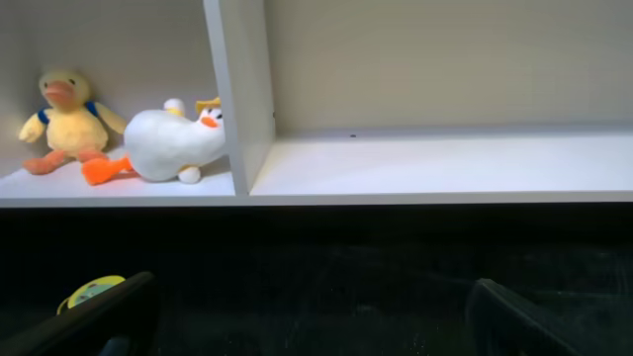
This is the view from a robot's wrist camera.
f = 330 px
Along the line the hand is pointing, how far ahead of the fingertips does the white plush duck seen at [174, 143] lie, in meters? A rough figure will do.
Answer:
around 0.22m
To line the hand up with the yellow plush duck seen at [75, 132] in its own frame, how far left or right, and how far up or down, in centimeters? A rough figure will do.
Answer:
left 30cm / down 6cm
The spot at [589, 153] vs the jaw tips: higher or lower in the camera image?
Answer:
higher
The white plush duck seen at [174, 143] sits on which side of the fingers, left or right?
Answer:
left
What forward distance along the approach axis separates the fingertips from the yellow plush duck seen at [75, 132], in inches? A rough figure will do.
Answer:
around 12in
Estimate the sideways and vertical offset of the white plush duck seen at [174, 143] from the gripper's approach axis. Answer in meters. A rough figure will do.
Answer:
left 0.14m / down 0.05m
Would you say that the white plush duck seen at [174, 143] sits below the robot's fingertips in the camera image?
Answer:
no
